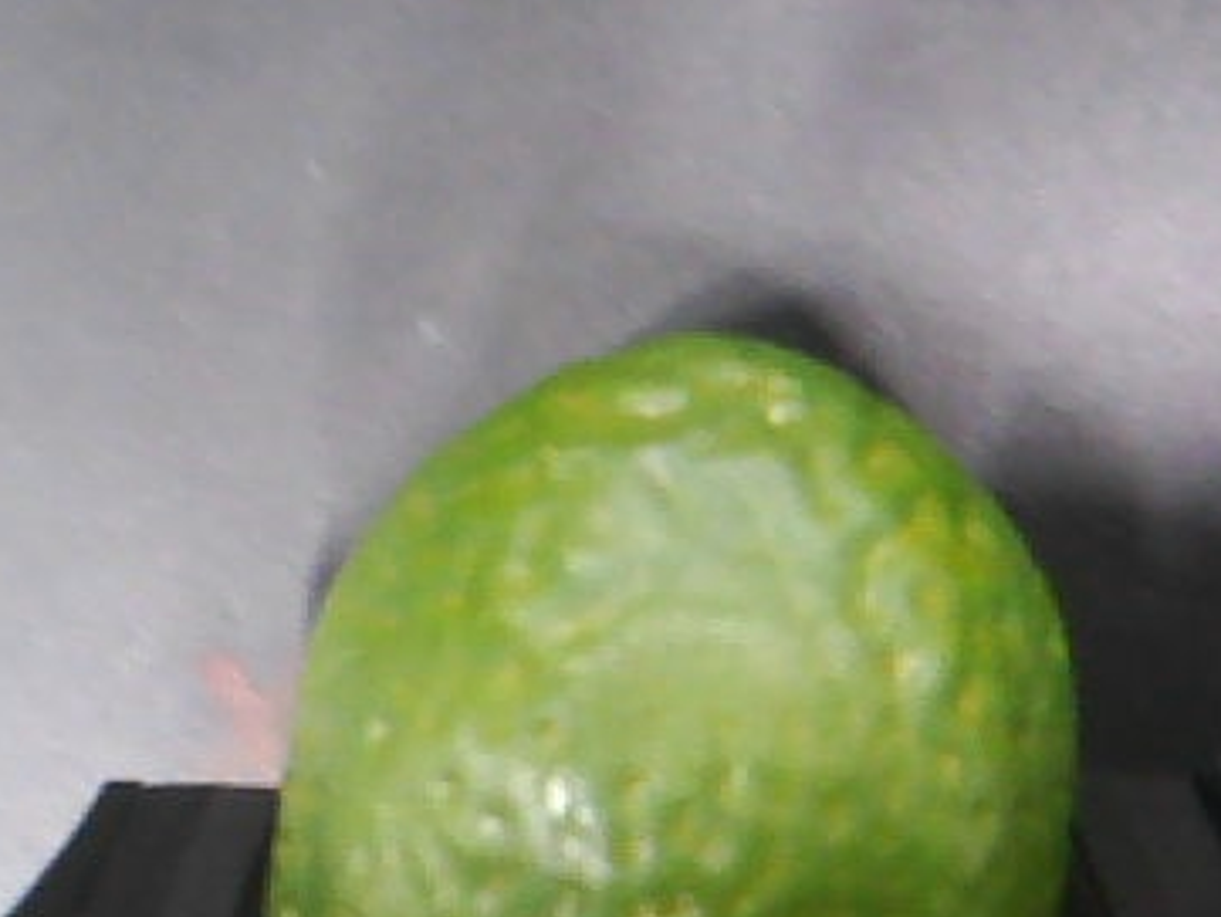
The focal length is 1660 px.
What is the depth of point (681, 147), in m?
0.12
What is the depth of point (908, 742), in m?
0.09
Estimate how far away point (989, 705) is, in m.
0.09
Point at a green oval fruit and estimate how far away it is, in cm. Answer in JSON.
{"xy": [678, 796], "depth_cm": 8.7}
